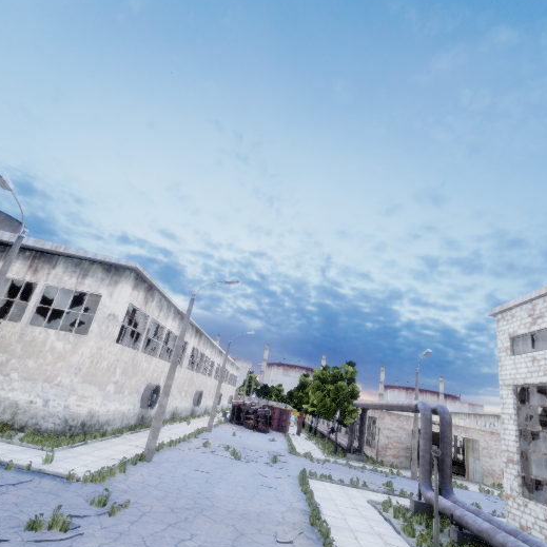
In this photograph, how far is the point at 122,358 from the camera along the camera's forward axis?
2200 cm

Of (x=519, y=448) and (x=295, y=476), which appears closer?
(x=519, y=448)

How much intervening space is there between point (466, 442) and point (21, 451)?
37.5m

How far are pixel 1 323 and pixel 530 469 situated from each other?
29769 millimetres

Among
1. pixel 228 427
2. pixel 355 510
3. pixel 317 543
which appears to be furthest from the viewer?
pixel 228 427

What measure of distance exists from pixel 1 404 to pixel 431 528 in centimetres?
2185

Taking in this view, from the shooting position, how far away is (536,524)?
14.5m

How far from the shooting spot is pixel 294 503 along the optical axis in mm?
14534

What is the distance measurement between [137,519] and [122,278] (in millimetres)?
14099

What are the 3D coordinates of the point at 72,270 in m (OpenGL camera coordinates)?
(-12.51, 0.17, -21.27)

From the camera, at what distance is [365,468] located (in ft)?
91.5

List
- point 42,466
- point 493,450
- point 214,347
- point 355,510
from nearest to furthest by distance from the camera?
point 42,466, point 355,510, point 493,450, point 214,347

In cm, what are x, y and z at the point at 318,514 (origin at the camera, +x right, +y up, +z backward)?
(173, -916, -1274)

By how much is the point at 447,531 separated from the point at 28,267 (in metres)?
26.5

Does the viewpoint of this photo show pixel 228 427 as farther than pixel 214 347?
No

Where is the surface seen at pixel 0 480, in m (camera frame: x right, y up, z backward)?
(-8.72, -6.62, -10.98)

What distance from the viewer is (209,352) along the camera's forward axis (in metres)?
47.6

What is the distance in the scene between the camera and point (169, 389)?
59.3 feet

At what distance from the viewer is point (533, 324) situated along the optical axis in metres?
16.8

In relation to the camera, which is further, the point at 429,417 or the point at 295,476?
the point at 295,476

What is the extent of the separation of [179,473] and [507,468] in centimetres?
1629

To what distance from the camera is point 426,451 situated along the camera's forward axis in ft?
55.3

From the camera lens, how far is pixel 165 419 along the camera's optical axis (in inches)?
1312
